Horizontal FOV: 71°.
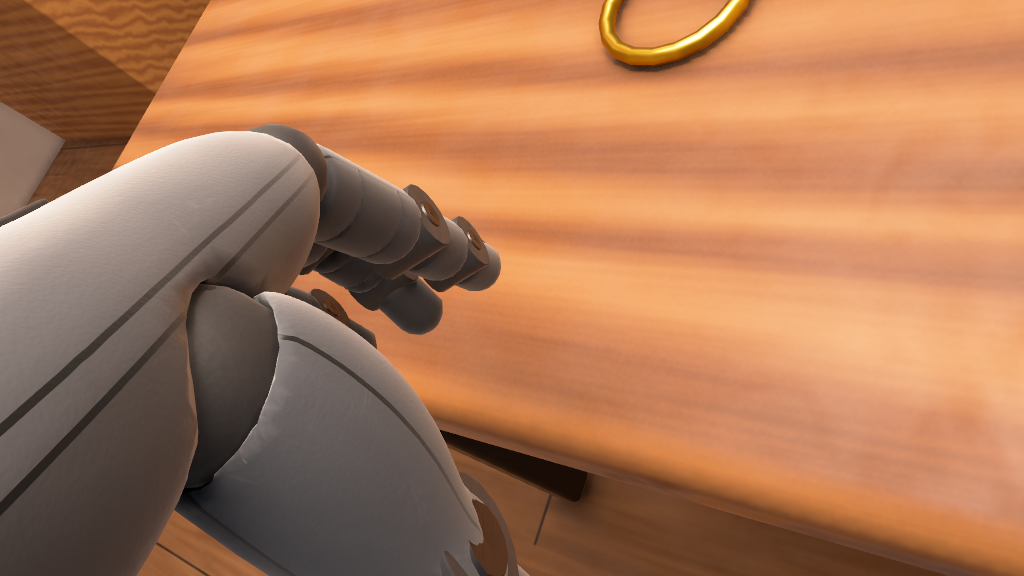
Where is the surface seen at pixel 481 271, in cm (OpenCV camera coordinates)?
(-0.9, -0.5, 20.4)

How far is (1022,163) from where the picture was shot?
8.40 inches

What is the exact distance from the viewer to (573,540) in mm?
1078

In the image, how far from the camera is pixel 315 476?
0.085 meters

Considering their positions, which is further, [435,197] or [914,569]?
[914,569]

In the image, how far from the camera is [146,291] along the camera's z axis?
7.5 cm

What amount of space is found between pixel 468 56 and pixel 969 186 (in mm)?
256

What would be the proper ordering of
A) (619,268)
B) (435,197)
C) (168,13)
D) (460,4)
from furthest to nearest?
(168,13)
(460,4)
(435,197)
(619,268)

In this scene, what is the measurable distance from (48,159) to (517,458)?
10.066ft

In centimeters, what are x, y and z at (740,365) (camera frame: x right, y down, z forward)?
(7.4, 2.5, 23.3)

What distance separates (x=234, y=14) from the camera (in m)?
0.606

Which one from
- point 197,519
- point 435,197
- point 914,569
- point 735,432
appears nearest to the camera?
point 197,519

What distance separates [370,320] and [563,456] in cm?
12.2

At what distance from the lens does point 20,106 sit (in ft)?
9.499

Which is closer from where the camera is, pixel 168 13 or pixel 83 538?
pixel 83 538

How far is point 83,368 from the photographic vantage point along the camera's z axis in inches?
2.53

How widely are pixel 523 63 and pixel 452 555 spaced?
0.304 meters

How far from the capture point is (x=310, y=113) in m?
0.460

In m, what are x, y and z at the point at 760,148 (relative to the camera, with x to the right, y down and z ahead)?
(0.091, -0.051, 0.265)

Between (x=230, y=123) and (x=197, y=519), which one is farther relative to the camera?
(x=230, y=123)

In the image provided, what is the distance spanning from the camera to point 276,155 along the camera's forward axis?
0.116m

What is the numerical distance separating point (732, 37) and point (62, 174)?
3.364 meters

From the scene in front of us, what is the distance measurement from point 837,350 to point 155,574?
1.705m
